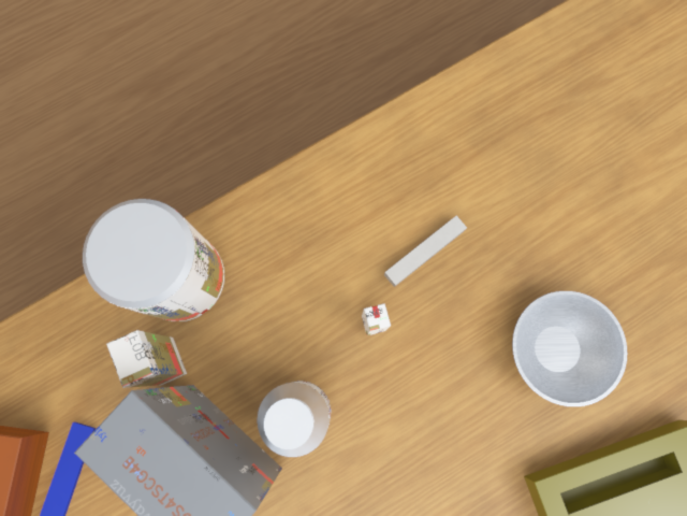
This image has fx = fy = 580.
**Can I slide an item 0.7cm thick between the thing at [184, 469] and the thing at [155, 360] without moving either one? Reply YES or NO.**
YES

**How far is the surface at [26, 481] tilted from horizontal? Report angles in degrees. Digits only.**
90

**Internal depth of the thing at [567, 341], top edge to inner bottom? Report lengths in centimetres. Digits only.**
2.7

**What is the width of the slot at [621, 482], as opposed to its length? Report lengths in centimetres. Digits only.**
1.6

